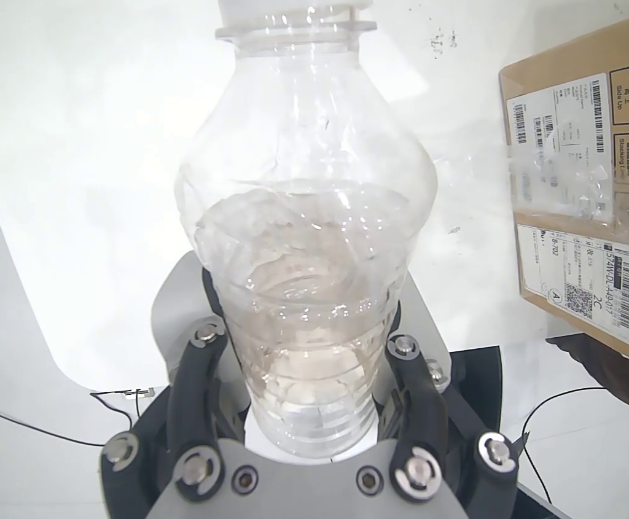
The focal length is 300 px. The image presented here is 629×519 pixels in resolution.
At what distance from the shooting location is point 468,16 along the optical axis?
24.5 cm

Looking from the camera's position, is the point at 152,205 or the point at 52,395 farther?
the point at 52,395

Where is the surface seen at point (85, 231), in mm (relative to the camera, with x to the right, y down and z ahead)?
(-210, -26, 260)

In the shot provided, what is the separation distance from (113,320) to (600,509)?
2.787 meters

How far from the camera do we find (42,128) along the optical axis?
23.2 cm

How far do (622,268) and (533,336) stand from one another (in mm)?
175

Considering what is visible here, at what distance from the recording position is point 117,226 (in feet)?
0.861

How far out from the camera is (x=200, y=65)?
23.4cm

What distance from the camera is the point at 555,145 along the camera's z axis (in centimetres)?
22.6

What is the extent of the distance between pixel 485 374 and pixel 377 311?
0.830 m

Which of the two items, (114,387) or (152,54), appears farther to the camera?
(114,387)

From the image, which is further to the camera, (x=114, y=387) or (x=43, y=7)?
(x=114, y=387)

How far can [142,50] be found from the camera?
0.741 ft

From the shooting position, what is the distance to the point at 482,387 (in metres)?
0.754

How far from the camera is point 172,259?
276 millimetres

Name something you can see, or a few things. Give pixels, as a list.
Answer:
- water bottle [303,234]

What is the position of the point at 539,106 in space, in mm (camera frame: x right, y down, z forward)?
(179, -122, 230)

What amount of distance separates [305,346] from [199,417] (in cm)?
3.4
